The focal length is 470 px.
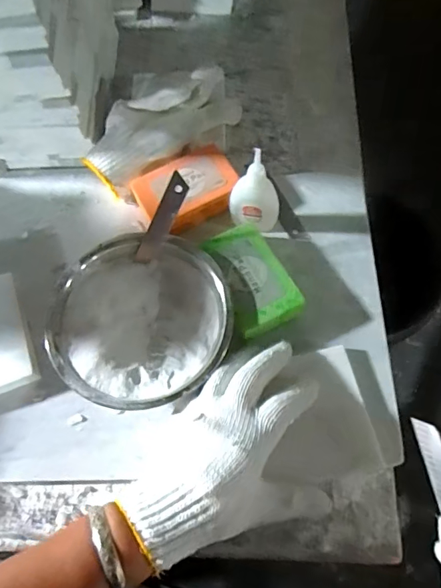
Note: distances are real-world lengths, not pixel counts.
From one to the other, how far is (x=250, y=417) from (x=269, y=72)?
406mm

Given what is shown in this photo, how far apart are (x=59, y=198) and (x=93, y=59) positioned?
5.68 inches

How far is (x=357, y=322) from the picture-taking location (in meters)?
0.428

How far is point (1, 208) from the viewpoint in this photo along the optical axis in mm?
474

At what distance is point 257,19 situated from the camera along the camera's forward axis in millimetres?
576

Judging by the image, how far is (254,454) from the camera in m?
0.327

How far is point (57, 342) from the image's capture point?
38.7 cm

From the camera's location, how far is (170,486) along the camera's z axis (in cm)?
32.5

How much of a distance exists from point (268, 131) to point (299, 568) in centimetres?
87.2

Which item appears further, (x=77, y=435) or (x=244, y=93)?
(x=244, y=93)

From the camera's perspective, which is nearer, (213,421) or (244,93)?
(213,421)

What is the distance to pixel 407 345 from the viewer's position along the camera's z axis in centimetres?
115.0

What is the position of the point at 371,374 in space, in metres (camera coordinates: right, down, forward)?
(0.128, 0.068, 0.400)

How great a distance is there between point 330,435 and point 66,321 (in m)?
0.235

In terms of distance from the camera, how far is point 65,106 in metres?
0.414

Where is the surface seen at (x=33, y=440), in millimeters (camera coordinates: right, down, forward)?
(-156, 122, 392)

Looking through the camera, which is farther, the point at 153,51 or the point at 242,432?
the point at 153,51

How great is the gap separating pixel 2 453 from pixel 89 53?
0.379 m

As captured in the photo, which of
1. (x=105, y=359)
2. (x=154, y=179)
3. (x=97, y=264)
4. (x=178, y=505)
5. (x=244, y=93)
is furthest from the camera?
(x=244, y=93)

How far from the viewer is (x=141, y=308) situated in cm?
40.2

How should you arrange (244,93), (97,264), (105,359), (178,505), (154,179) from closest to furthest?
(178,505) < (105,359) < (97,264) < (154,179) < (244,93)

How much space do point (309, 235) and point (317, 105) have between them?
17.9 cm

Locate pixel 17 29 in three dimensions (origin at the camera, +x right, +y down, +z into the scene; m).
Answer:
(-0.147, -0.191, 0.340)
